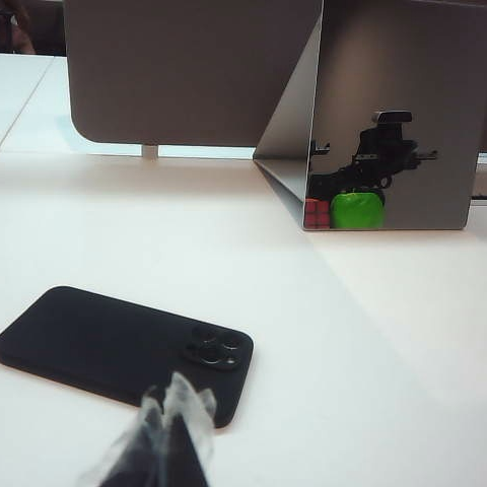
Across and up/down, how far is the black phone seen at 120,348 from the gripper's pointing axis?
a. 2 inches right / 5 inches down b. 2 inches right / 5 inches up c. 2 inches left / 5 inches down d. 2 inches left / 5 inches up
c
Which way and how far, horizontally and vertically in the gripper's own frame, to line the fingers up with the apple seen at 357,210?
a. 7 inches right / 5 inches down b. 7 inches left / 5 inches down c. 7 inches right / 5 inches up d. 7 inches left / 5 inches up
a
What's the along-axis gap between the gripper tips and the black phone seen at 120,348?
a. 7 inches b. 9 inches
a
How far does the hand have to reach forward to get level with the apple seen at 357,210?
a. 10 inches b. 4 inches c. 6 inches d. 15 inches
d
